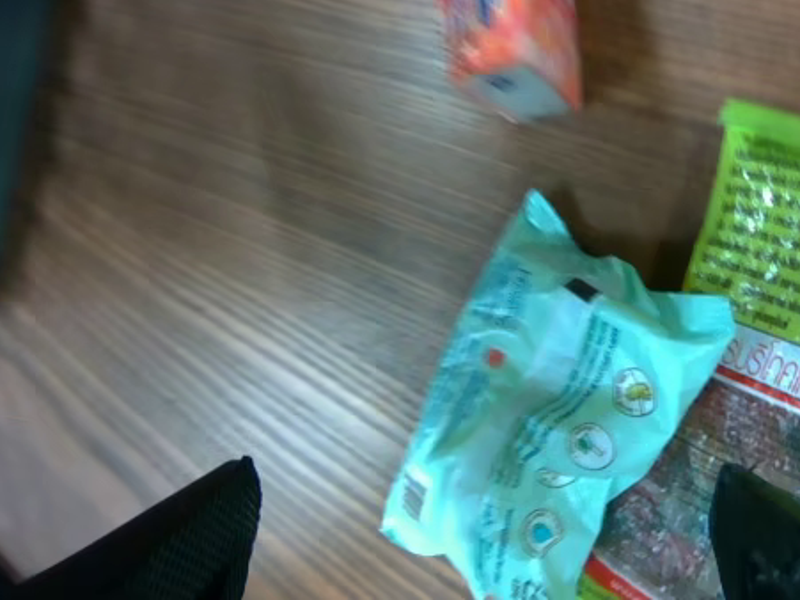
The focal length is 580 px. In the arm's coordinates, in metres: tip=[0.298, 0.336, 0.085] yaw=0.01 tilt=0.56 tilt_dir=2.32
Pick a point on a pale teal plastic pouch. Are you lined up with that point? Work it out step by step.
Pale teal plastic pouch: pixel (582, 354)
Where the gripper would land: (576, 405)
Offset right in the image: about 0.001 m
Offset up in the image: about 0.013 m
Image right, in the arm's axes = (cos(yaw), sin(yaw)) = (cos(0.01), sin(0.01)) = (1.000, 0.010)
Image up, in the arm's axes = (-sin(yaw), cos(yaw)) = (-0.010, 1.000)
Move = offset right * image right + offset up * image up = 0.001 * (1.000, 0.010) + 0.013 * (-0.010, 1.000) = (0.001, 0.013) m
New position = tip + move = (0.298, 0.336) + (0.001, 0.013) = (0.299, 0.349) m
Length of the move = sqrt(0.001^2 + 0.013^2) = 0.013 m
Lined up (within 0.02 m)? 0.013 < 0.02, so yes
